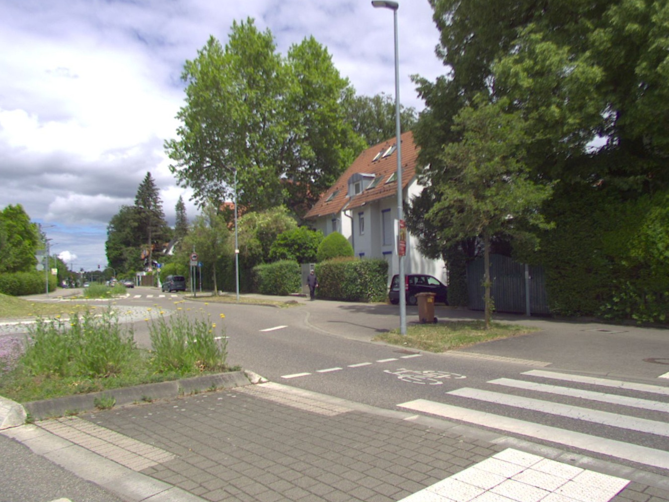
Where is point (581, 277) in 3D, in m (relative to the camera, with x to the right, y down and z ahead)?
(7.34, 0.77, 15.02)

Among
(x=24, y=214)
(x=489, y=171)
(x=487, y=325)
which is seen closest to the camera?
(x=489, y=171)

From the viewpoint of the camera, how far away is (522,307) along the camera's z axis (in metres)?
17.2

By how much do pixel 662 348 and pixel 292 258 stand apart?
2710 centimetres

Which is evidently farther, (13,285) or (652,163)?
(13,285)

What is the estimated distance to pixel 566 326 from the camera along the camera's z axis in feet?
44.8

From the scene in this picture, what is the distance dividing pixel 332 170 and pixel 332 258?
1895cm

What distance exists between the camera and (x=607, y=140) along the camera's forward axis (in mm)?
14259

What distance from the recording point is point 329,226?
124 ft

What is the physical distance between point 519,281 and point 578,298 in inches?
95.3

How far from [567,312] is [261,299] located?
21129 millimetres

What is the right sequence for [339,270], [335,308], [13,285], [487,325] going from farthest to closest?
1. [13,285]
2. [339,270]
3. [335,308]
4. [487,325]

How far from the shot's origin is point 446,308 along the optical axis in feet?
68.9

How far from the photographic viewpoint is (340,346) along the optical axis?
34.3ft

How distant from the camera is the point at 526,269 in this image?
17.1m

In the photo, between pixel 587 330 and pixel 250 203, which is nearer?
pixel 587 330

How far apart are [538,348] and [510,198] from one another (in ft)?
12.5

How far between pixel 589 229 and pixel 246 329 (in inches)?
405

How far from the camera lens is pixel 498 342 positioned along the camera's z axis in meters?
10.8

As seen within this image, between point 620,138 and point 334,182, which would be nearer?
point 620,138

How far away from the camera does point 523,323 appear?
14.6 metres

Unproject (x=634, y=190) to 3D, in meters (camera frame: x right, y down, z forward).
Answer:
(10.24, -1.99, 17.44)

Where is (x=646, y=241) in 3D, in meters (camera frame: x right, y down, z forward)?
(8.24, -0.23, 13.46)
